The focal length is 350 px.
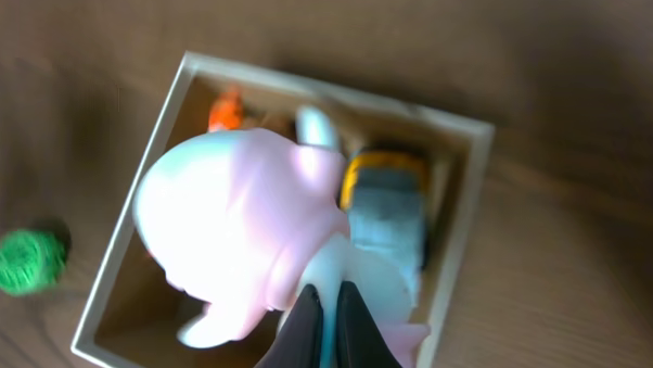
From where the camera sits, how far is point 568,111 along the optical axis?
0.898 ft

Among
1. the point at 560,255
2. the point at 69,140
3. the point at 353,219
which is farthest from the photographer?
the point at 69,140

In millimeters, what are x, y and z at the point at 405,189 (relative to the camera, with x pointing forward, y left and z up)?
(212, -47, -3)

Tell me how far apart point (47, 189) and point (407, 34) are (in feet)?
1.21

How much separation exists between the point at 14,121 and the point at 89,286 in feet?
0.64

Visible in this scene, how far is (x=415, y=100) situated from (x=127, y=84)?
0.28 metres

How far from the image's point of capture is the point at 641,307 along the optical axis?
0.802 feet

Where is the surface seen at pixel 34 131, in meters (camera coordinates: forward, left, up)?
(0.353, 0.296, 0.053)

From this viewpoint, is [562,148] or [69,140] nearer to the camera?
[562,148]

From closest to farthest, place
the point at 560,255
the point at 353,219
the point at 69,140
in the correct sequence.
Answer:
1. the point at 353,219
2. the point at 560,255
3. the point at 69,140

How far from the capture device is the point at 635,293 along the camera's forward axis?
24.6 cm

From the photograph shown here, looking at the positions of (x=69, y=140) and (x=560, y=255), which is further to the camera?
(x=69, y=140)

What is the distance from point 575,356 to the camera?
0.25 meters

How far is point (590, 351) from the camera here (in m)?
0.24

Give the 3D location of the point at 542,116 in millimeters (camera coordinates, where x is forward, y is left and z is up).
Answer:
(276, -171, 53)

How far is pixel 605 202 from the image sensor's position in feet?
0.85

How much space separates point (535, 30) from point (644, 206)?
0.16 meters

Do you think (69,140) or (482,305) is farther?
(69,140)

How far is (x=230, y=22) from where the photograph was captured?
336 mm

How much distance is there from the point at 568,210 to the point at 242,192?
25.9 centimetres

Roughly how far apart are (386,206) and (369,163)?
4.1 cm

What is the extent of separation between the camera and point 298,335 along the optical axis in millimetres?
64

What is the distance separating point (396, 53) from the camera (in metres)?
0.30
